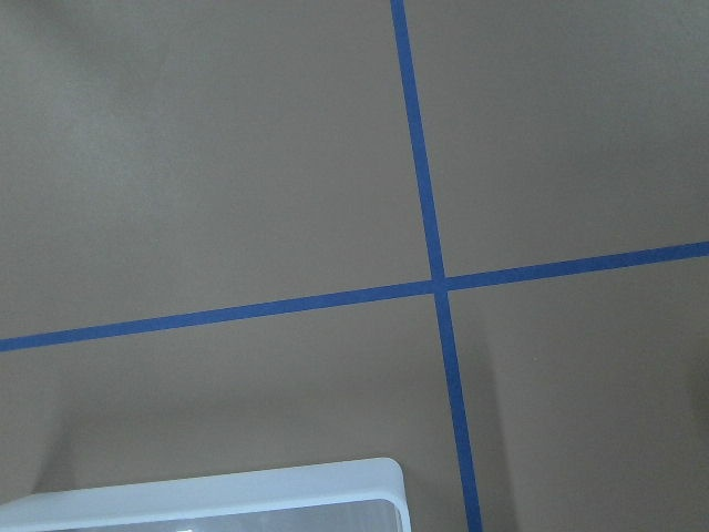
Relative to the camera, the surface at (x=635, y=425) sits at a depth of 0.35 metres.
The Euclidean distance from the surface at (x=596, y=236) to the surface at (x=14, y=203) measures 0.46 metres.
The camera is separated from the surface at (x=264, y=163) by 0.40 metres.
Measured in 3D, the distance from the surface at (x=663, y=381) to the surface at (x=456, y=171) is 0.20 metres.
